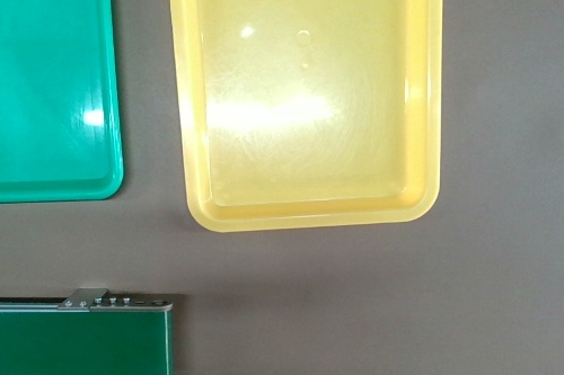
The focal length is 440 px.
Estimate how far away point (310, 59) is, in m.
0.457
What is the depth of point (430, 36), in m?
0.431
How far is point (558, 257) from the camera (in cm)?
49.1
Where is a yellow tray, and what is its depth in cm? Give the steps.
Pixel: (305, 96)
Edges: (178, 96), (440, 96)
Apparent size = 440 - 178 = 262 px
Real size: about 26.6 cm
Distance from the camera = focal length * real size / apparent size = 440 * 26.6 / 262 = 44.7 cm
